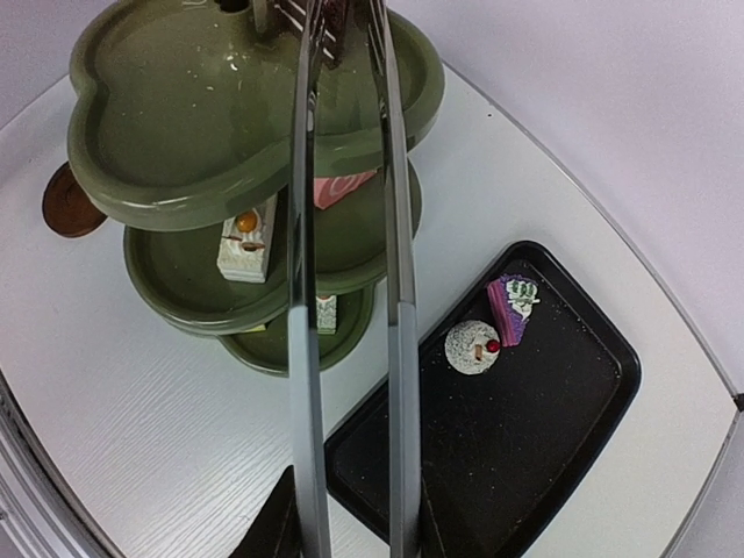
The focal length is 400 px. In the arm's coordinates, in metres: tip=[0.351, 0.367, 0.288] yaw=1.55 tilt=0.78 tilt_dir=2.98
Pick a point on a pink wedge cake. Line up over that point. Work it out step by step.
Pink wedge cake: at (513, 293)
Spot straight below the gripper: (361, 483)
Gap right in the image ≈ 0.188 m
Gap up in the image ≈ 0.123 m
Image right, in the arm's axes = (cos(yaw), sin(yaw)) = (cos(1.55), sin(1.55)) = (0.021, 1.000)
Image up, in the arm's axes = (-sin(yaw), cos(yaw)) = (-1.000, 0.021)
Move = gap right × image right + gap up × image up = 0.188 × (0.021, 1.000) + 0.123 × (-1.000, 0.021) = (-0.119, 0.191) m
New position = tip + move = (0.351, 0.367) + (-0.119, 0.191) = (0.232, 0.558) m
Distance to move = √((-0.119)² + 0.191²) = 0.225 m
Lined up before the move (within 0.02 m)? 0.225 ≥ 0.02, so no
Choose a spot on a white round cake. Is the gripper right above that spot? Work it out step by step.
White round cake: at (471, 343)
Spot straight below the gripper: (361, 483)
Gap right in the image ≈ 0.140 m
Gap up in the image ≈ 0.075 m
Image right, in the arm's axes = (cos(yaw), sin(yaw)) = (cos(1.55), sin(1.55)) = (0.021, 1.000)
Image up, in the arm's axes = (-sin(yaw), cos(yaw)) = (-1.000, 0.021)
Move = gap right × image right + gap up × image up = 0.140 × (0.021, 1.000) + 0.075 × (-1.000, 0.021) = (-0.072, 0.142) m
New position = tip + move = (0.351, 0.367) + (-0.072, 0.142) = (0.279, 0.509) m
Distance to move = √((-0.072)² + 0.142²) = 0.159 m
Lined up (within 0.02 m)? 0.159 ≥ 0.02, so no
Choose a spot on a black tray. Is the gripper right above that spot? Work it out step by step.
Black tray: at (513, 435)
Spot straight below the gripper: (361, 483)
Gap right in the image ≈ 0.199 m
Gap up in the image ≈ -0.022 m, ignoring height (the point only appears above the landing spot because of the viewpoint)
Image right, in the arm's axes = (cos(yaw), sin(yaw)) = (cos(1.55), sin(1.55)) = (0.021, 1.000)
Image up, in the arm's axes = (-sin(yaw), cos(yaw)) = (-1.000, 0.021)
Move = gap right × image right + gap up × image up = 0.199 × (0.021, 1.000) + (-0.022) × (-1.000, 0.021) = (0.026, 0.199) m
New position = tip + move = (0.351, 0.367) + (0.026, 0.199) = (0.377, 0.566) m
Distance to move = √(0.026² + 0.199²) = 0.201 m
Lined up (within 0.02 m)? 0.201 ≥ 0.02, so no
